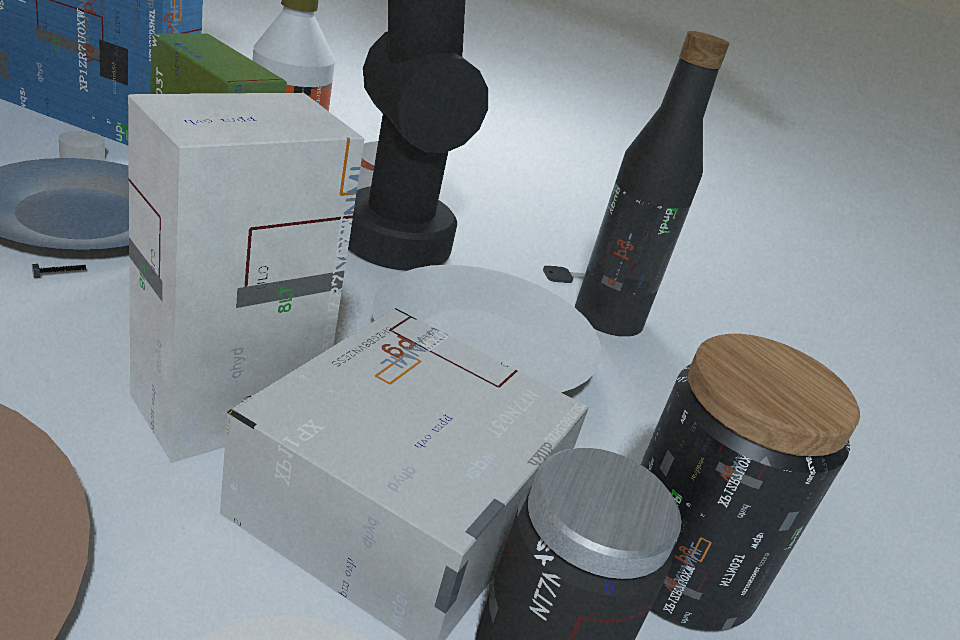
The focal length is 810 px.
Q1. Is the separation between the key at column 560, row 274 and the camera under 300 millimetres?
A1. no

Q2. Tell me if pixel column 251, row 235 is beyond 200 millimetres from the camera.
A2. yes

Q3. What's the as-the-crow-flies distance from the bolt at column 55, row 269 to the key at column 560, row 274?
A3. about 397 millimetres

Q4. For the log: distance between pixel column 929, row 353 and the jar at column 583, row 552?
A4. about 591 millimetres

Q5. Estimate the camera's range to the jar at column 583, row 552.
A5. about 303 millimetres

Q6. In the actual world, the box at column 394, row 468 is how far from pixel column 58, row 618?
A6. about 148 millimetres

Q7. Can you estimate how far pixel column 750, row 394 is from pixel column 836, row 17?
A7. about 3189 millimetres

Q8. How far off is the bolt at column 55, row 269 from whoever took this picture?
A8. about 550 millimetres

